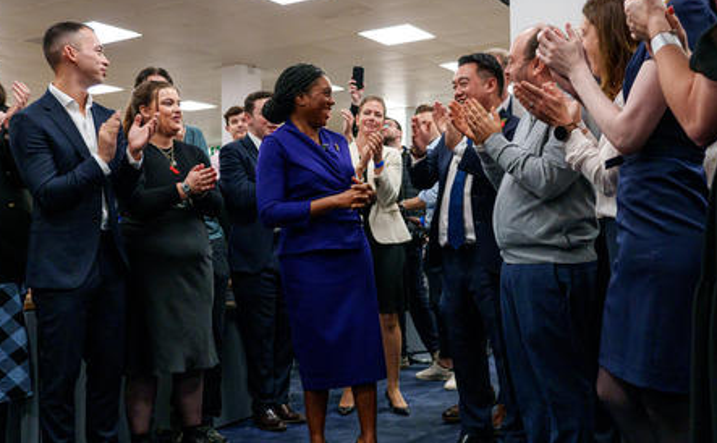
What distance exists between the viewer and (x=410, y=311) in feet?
15.1

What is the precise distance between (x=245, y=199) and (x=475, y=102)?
148 centimetres

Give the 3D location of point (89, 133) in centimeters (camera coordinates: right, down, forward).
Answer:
(-92, -30, 255)

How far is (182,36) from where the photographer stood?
841cm

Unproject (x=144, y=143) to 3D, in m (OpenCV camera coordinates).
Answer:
(-0.74, -0.27, 2.56)

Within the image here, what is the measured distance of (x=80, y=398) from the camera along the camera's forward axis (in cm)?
273

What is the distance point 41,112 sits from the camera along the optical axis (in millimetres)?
2428

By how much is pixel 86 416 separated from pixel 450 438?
1447 millimetres

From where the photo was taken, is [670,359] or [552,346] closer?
[670,359]

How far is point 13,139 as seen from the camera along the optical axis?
2391mm

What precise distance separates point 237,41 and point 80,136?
21.2 feet

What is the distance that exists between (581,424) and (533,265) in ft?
1.56

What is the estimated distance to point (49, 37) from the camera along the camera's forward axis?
8.37 ft

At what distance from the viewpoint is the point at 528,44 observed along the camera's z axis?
221 centimetres

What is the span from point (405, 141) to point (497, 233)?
1281cm

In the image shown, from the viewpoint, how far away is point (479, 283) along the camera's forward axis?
102 inches

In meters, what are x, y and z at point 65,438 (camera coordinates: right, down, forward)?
(-0.94, 0.71, 2.33)

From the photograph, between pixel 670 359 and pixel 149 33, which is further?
pixel 149 33

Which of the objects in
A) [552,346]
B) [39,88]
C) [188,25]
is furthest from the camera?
[39,88]

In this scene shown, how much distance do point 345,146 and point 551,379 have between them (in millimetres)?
1235

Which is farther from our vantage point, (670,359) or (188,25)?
(188,25)

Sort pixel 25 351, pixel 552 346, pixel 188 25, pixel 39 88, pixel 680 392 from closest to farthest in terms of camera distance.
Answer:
pixel 680 392, pixel 552 346, pixel 25 351, pixel 188 25, pixel 39 88

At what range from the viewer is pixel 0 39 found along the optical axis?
8369 millimetres
